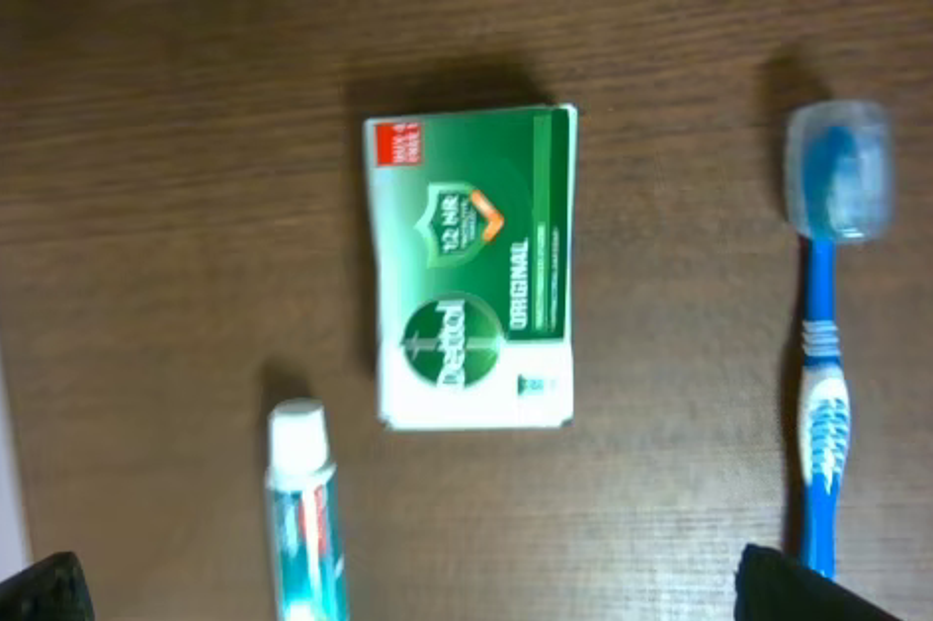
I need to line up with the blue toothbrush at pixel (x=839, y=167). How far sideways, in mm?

Just about 117 mm right.

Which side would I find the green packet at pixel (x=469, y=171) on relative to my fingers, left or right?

Right, I think.

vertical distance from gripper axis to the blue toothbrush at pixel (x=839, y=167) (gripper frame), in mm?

You need 46 mm up.

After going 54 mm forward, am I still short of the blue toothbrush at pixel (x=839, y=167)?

Yes

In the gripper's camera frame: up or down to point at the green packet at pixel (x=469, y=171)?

Up, as the camera sees it.

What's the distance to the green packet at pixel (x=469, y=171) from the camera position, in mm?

I'd estimate 171 mm.

